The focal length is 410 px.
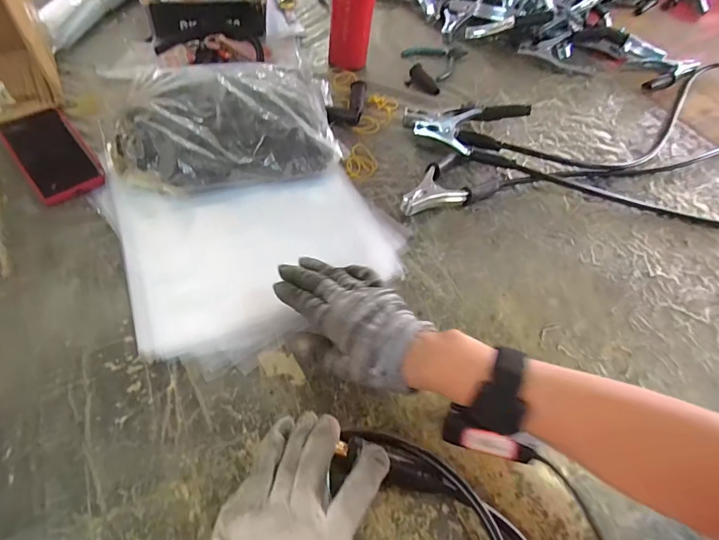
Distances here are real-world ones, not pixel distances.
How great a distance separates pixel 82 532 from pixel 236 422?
0.131 metres

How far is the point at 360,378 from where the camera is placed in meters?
0.328

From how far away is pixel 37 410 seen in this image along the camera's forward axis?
0.338 meters

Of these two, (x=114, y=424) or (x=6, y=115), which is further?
(x=6, y=115)

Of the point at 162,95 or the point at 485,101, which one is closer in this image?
the point at 162,95

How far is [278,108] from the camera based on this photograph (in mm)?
494

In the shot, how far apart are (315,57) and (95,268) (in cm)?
50.4

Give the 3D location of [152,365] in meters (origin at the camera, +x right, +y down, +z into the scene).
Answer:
(-0.194, 0.089, 0.372)

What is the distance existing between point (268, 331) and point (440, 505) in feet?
0.701

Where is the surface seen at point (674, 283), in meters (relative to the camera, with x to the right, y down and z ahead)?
(0.365, 0.015, 0.509)

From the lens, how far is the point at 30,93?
1.818 ft

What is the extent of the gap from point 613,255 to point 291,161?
408mm

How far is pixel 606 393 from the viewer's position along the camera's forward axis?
0.914ft

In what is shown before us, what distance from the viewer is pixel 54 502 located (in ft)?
0.994

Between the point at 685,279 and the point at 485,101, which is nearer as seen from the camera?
the point at 685,279

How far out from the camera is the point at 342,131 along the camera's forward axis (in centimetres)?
59.8

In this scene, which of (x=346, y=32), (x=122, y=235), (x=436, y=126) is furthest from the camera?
(x=346, y=32)

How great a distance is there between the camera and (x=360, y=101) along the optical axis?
0.621 meters

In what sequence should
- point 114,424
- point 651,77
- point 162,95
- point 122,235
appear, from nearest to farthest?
point 114,424 < point 122,235 < point 162,95 < point 651,77

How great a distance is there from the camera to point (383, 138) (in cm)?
59.8

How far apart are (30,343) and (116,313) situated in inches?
3.08

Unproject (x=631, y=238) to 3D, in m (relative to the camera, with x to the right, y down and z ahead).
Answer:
(0.340, -0.039, 0.545)

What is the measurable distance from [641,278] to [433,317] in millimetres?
262
